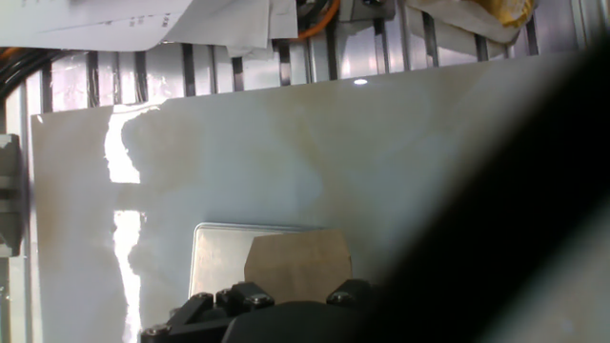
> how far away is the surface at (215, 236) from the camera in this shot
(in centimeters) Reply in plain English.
34.0 cm or so.
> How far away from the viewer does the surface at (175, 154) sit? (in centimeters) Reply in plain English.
Approximately 35.5 cm.
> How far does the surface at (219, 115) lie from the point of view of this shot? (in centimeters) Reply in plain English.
Close to 35.6 cm.
